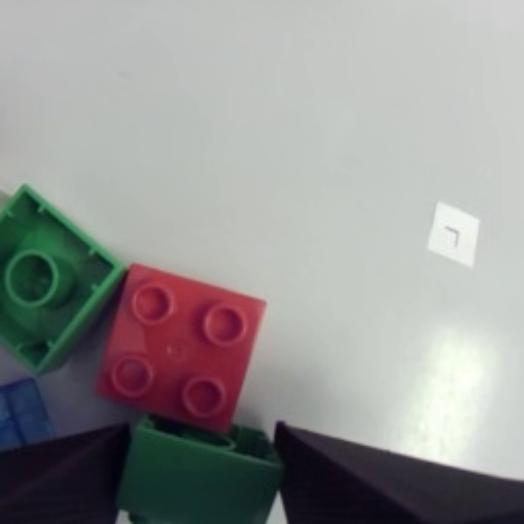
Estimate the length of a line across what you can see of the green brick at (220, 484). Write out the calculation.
Real span ≈ 3.9 cm
Opposite edges: (125, 463), (274, 497)
Span in the image = sqrt((274 - 125)^2 + (497 - 463)^2) = 153 px
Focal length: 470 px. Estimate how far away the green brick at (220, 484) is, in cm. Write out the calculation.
Depth = focal length * real span / span in the image = 470 * 3.9 / 153 = 12.0 cm
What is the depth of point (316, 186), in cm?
12.2
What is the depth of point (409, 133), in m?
0.122
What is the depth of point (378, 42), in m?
0.123
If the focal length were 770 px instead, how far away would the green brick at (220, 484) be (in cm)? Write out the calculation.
Depth = focal length * real span / span in the image = 770 * 3.9 / 153 = 19.6 cm
